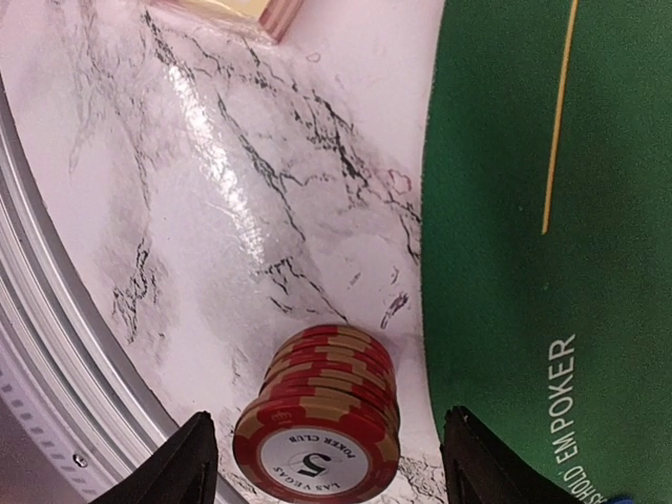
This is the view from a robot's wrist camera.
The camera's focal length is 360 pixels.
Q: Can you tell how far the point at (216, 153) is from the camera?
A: 9.6cm
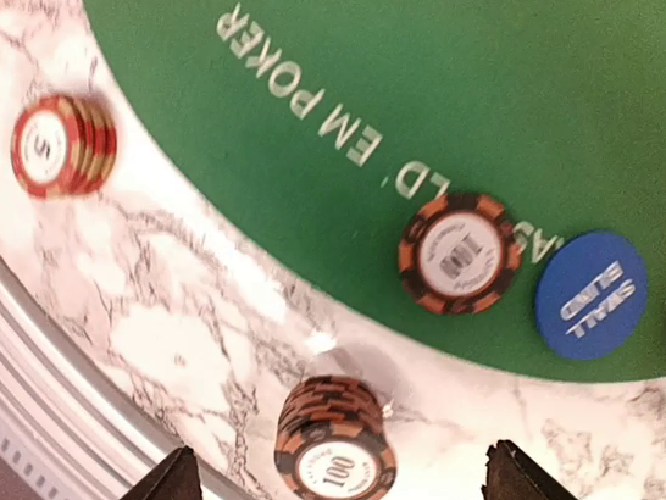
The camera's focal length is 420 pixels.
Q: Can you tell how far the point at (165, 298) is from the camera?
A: 15.2cm
